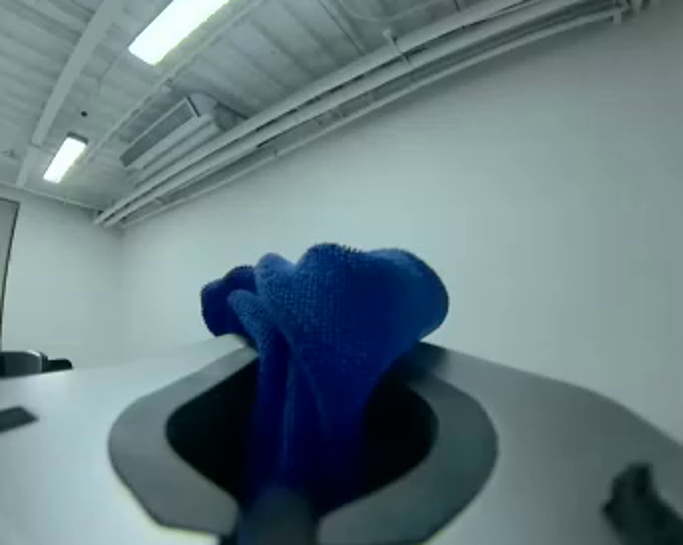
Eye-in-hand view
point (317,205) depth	216.6 centimetres
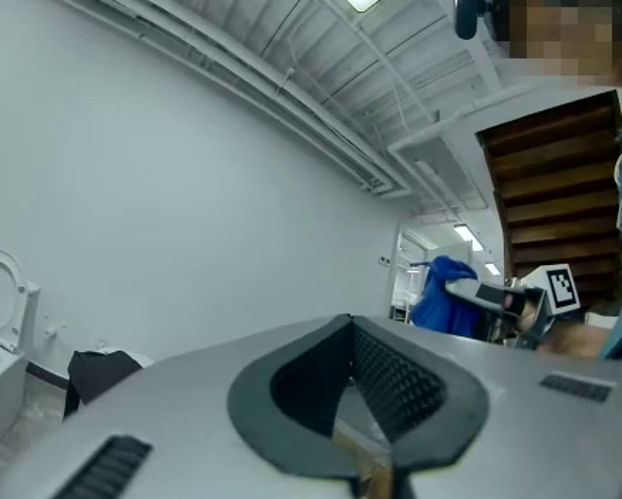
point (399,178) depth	199.5 centimetres
